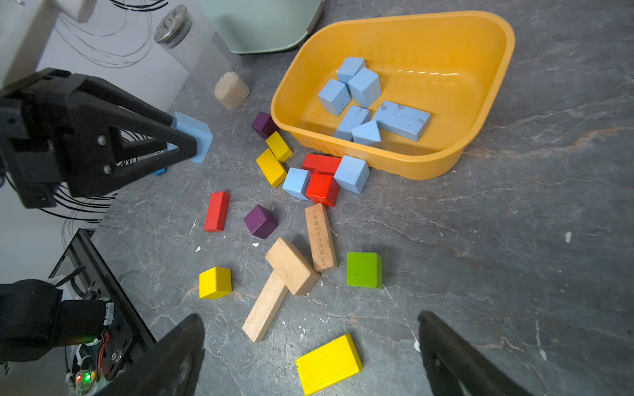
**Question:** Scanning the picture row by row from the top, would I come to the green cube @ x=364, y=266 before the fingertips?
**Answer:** Yes.

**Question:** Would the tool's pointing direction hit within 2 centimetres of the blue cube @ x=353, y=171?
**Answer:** no

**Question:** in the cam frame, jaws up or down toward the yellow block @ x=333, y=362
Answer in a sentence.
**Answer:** To face the yellow block @ x=333, y=362 head-on, the arm should shift in its camera frame down.

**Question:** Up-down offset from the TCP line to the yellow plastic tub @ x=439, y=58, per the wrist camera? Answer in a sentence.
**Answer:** Looking through the wrist camera, the vertical separation between the gripper's forward line and the yellow plastic tub is 10.8 centimetres up.

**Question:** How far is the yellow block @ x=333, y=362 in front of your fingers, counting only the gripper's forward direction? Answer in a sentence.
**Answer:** The approach-axis offset between the TCP and the yellow block @ x=333, y=362 is 6.1 centimetres.

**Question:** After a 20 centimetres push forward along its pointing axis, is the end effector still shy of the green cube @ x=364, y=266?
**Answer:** no

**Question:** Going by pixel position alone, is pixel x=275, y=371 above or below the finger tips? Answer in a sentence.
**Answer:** Pixel x=275, y=371 appears below the finger tips in the image.

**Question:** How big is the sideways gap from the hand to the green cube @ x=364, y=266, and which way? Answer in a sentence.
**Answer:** Measured sideways from the fingers, the position of the green cube @ x=364, y=266 is 5.1 centimetres right.

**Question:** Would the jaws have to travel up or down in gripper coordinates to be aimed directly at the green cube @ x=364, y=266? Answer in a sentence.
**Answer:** For pointing at the green cube @ x=364, y=266, the required vertical shift in the gripper frame is down.

